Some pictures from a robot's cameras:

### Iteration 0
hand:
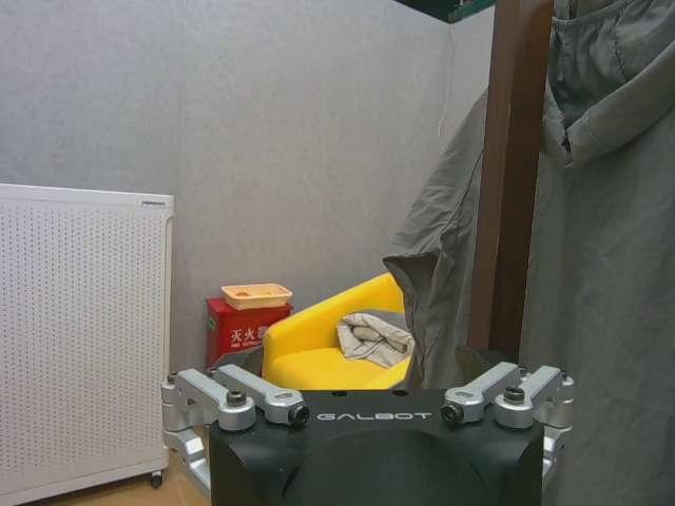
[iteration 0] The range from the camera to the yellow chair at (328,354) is 1.78 meters.

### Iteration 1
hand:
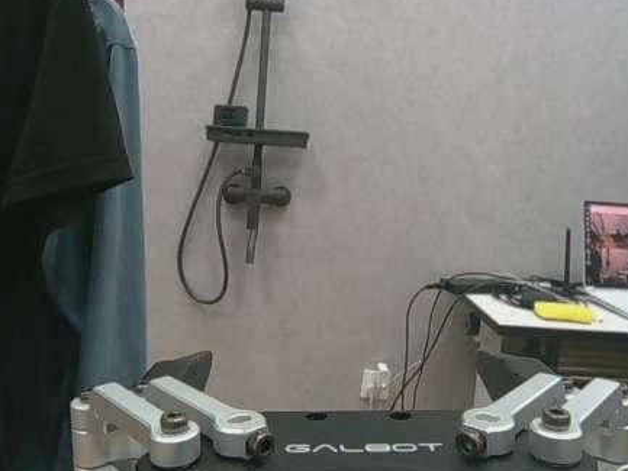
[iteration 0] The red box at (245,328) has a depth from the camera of 1.77 meters.

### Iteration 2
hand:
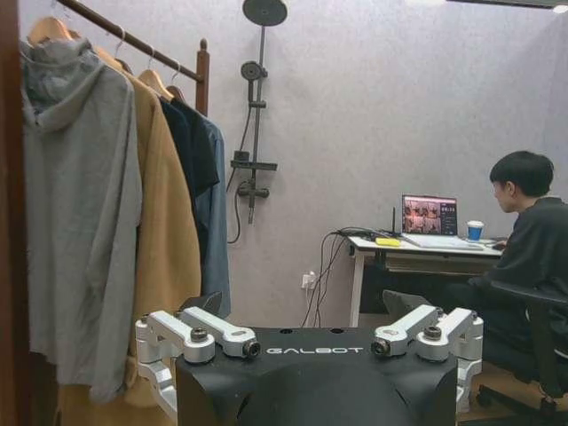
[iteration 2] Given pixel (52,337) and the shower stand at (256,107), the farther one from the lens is the shower stand at (256,107).
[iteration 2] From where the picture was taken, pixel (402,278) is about 2.05 meters away.
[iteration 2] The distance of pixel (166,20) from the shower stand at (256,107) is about 0.74 meters.
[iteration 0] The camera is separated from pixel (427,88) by 2.39 meters.
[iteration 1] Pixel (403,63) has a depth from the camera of 1.61 meters.
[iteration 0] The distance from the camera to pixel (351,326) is 1.85 meters.
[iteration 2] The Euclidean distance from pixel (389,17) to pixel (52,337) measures 2.27 meters.
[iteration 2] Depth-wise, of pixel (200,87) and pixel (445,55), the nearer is pixel (200,87).
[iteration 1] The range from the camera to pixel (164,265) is 1.68 meters.
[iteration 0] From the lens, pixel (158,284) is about 1.39 meters away.
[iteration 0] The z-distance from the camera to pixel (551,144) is 0.38 meters.
